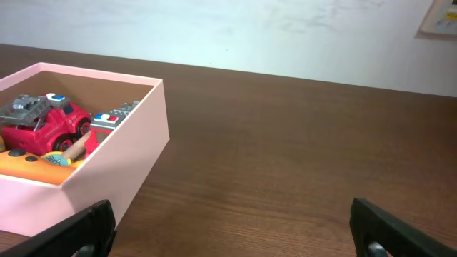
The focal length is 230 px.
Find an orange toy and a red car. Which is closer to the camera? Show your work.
Orange toy: at (23, 165), depth ≈ 22.5 cm
Red car: at (46, 121), depth ≈ 29.2 cm
Compare the depths: 22.5 < 29.2
Closer to the camera: orange toy
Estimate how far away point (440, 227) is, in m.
0.274
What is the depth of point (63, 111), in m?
0.308
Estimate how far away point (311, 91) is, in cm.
53.6
